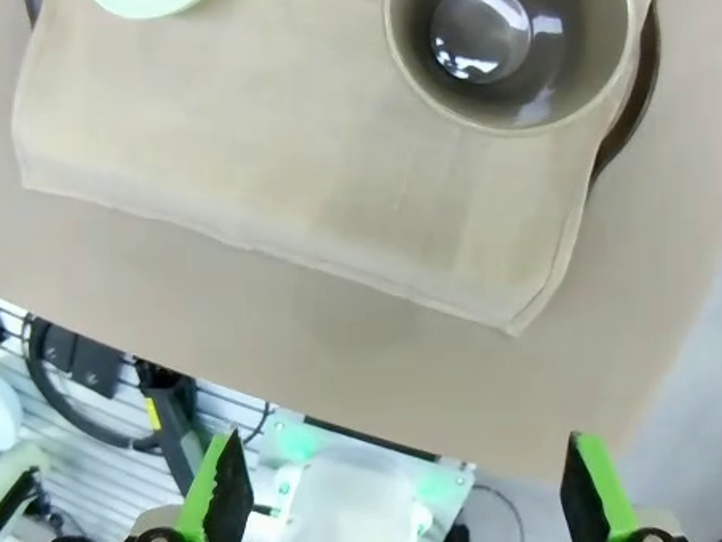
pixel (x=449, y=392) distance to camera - 0.42 m.
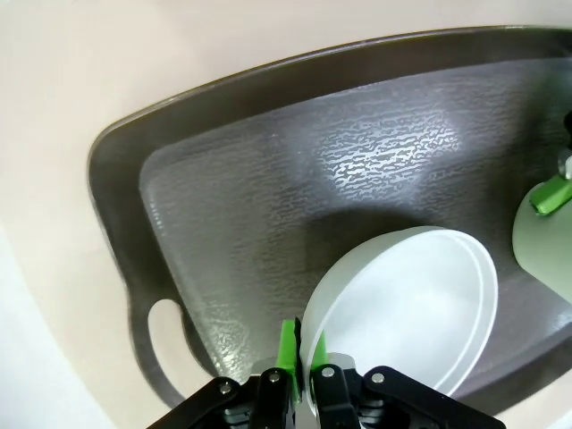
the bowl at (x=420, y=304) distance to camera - 0.16 m.
